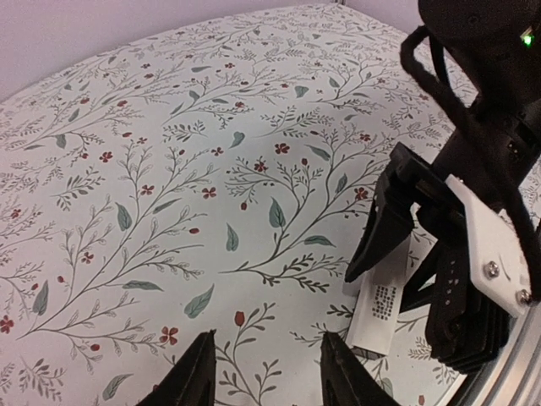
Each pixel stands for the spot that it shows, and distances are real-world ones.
measured distance the spot at pixel x=407, y=87 to the spot at pixel x=62, y=116: 537 mm.
distance camera to the spot at pixel x=64, y=134: 310 mm.
measured depth of the spot at pixel x=506, y=101: 104 mm.
closer to viewer the spot at pixel x=160, y=366 vs the spot at pixel x=407, y=87: The spot at pixel x=160, y=366.
the spot at pixel x=62, y=116 vs the spot at pixel x=479, y=39 farther: The spot at pixel x=62, y=116.
